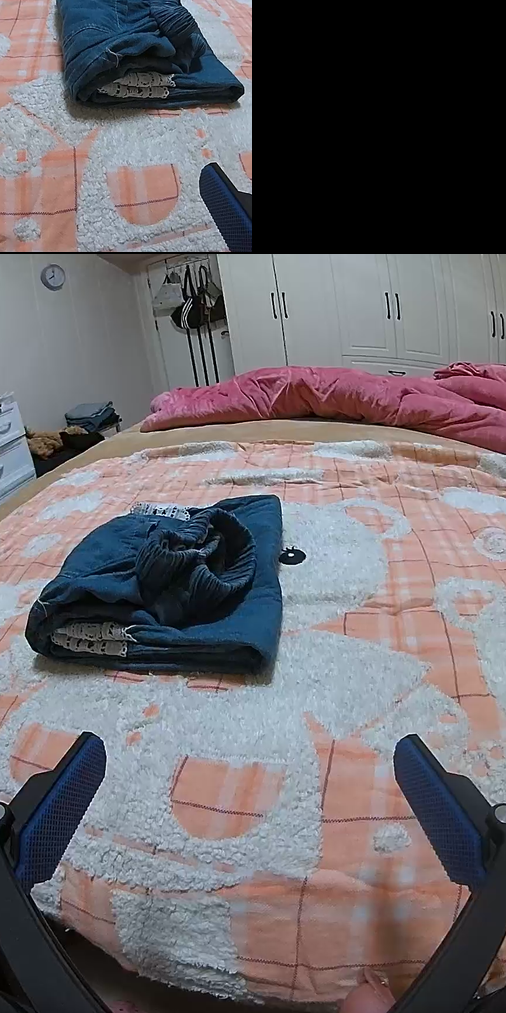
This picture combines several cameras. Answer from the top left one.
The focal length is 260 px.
I'd like the distance from the camera to the spot at pixel (247, 243).
Options: 7.5 centimeters | 3.7 centimeters | 1.8 centimeters | 0.9 centimeters
7.5 centimeters
Is the spot at pixel (52, 195) in front of the spot at pixel (142, 135), as seen from the camera?
Options: Yes | No
Yes
Can you tell how far the spot at pixel (248, 178) is from the camera?
Options: 8.7 centimeters | 21.3 centimeters | 13.6 centimeters
21.3 centimeters
From the camera, how far is the spot at pixel (70, 14)?
Options: 13.1 centimeters | 22.0 centimeters | 7.8 centimeters | 37.0 centimeters
22.0 centimeters
